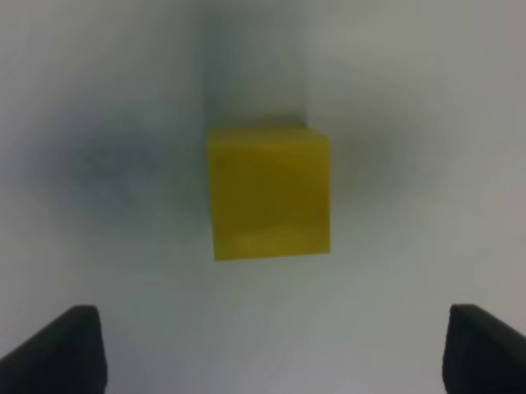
- Wrist camera up/down from the gripper's centerline toward the yellow block located at (269,174): Up.
- TCP to the yellow block located at (269,174) along tool axis: 0.053 m.
